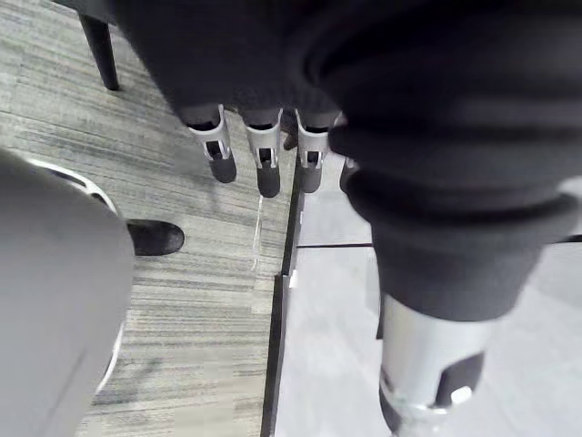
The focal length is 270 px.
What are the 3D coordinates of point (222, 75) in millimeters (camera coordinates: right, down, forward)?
(-20, -41, 74)

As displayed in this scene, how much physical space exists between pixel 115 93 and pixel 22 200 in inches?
21.29

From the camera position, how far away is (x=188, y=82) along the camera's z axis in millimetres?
78

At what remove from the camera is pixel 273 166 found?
0.564 ft

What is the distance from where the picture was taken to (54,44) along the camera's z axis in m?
0.454

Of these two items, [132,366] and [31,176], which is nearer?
[31,176]

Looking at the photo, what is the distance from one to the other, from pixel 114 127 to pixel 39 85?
118 millimetres

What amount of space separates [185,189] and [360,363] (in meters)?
0.446

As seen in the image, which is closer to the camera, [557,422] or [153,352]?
[557,422]

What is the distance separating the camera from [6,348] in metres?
0.072

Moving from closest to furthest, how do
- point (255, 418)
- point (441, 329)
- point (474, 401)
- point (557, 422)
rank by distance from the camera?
point (441, 329) < point (557, 422) < point (474, 401) < point (255, 418)

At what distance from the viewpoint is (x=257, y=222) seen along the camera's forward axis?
2.055 feet

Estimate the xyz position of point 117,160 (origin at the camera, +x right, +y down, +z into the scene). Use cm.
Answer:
(-32.3, -11.9, 49.5)

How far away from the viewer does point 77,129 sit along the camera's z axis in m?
0.468

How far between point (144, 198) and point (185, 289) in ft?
0.627

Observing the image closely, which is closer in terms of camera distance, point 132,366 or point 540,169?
point 540,169

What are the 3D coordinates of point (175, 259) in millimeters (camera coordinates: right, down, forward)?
(-240, 63, 538)

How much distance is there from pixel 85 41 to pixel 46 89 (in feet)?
0.355

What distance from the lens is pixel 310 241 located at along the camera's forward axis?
0.591 m

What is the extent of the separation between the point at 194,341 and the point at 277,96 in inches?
22.92

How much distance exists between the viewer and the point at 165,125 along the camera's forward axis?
0.532 m

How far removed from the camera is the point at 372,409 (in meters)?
0.390

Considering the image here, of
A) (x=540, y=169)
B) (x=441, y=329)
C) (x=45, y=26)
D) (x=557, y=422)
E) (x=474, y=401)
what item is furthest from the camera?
(x=45, y=26)
